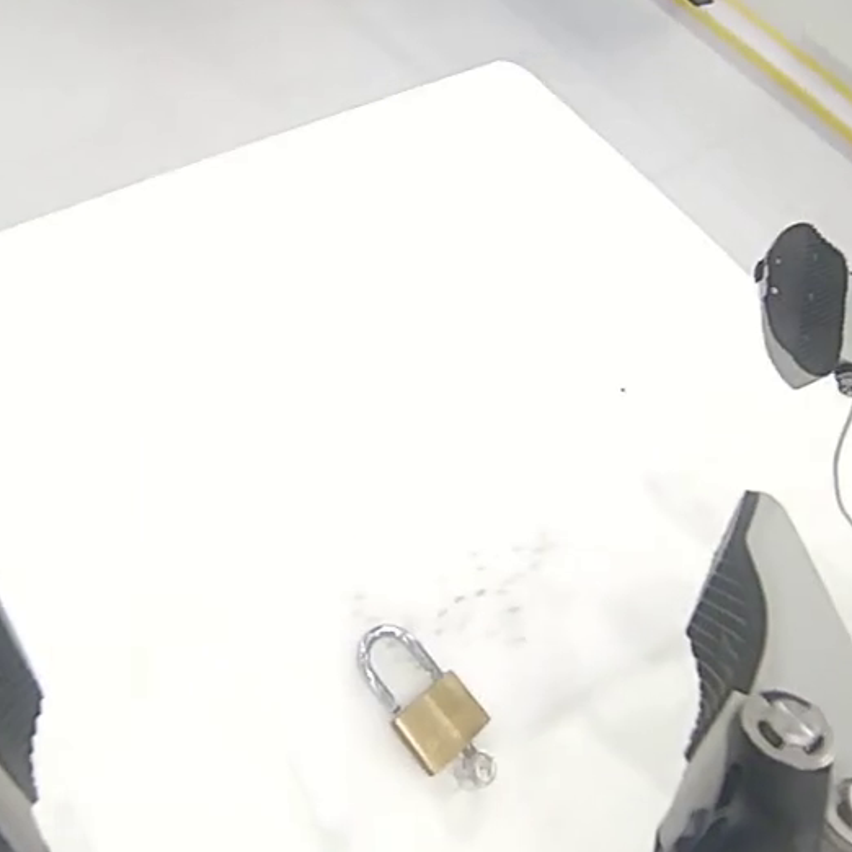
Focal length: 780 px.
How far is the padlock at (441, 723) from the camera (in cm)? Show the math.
Actual size ≈ 9.8 cm
Opposite edges: (367, 631), (488, 781)
Size in the image = √((488 − 367)² + (781 − 631)²) = 193 px
Depth = focal length × actual size ÷ size in the image = 780 × 9.8 ÷ 193 = 39.6 cm
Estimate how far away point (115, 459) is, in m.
0.416
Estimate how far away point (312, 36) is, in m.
1.872
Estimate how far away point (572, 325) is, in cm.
60.1
